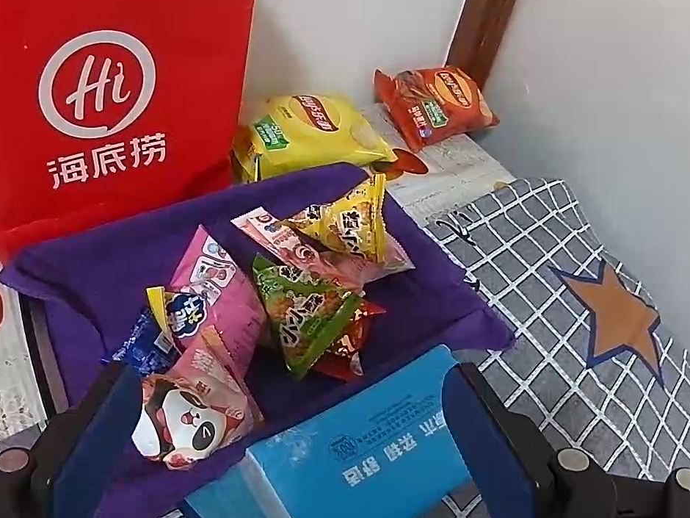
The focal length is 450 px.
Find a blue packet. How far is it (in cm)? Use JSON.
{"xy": [147, 348], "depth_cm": 29.5}
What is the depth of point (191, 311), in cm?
28.1
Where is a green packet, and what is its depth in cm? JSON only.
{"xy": [310, 308], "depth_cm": 30.8}
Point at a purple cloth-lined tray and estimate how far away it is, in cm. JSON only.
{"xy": [94, 275], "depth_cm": 34.7}
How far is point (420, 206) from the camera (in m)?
0.48
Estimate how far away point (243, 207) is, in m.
0.41
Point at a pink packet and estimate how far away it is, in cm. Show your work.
Location: (208, 289)
Edges: (171, 277), (262, 325)
Size in the image = √((262 - 171)² + (325 - 277)²) = 103 px
Actual size ≈ 6.8 cm
Depth = focal length · actual size / size in the image = 450 · 6.8 / 103 = 29.7 cm
